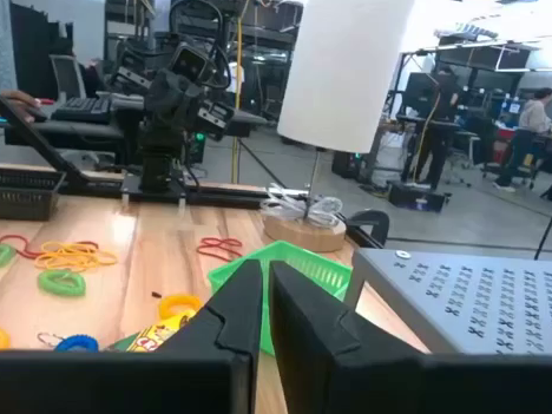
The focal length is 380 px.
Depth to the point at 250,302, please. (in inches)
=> 3.0 inches.
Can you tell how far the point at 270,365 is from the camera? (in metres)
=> 0.360 metres.
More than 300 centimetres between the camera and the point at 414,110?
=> Yes.
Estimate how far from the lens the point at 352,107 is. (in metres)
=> 0.573 metres.
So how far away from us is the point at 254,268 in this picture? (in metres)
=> 0.098 metres.
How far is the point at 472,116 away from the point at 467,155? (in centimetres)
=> 57.1 centimetres.
